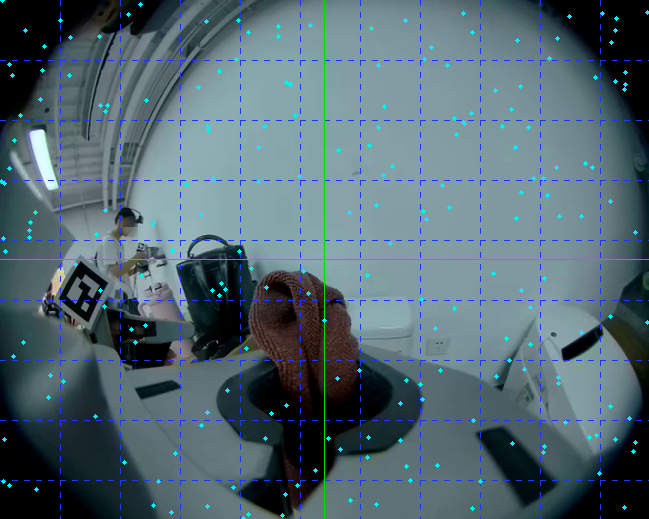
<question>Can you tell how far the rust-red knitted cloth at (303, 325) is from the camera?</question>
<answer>2.9in.</answer>
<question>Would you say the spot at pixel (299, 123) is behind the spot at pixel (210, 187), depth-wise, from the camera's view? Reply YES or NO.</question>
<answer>NO</answer>
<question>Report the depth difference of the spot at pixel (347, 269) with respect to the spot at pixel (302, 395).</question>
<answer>Looks like 16.3in.</answer>
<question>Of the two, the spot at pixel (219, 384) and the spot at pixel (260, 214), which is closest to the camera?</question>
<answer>The spot at pixel (219, 384).</answer>
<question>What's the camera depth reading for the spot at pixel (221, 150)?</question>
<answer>I'd estimate 21.4in.</answer>
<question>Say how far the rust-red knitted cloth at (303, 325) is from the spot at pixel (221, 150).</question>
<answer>It's about 33.9in.</answer>
